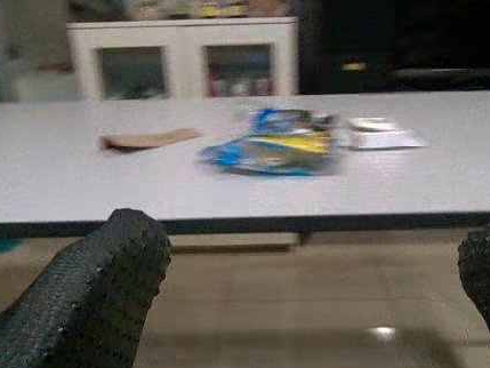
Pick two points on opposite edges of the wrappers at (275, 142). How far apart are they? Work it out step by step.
Physical span ≈ 13.5 cm
Endpoints: (225, 142), (336, 142)
Span in pixels = 336 - 225 = 111 px
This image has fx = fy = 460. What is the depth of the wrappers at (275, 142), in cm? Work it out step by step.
Distance = focal length · physical span / span in pixels = 460 · 13.5 / 111 = 55.9 cm
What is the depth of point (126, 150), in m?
0.645
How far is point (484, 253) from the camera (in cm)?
9.4
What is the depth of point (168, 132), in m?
0.743
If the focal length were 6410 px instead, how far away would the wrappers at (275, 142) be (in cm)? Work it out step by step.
Distance = focal length · physical span / span in pixels = 6410 · 13.5 / 111 = 779.6 cm
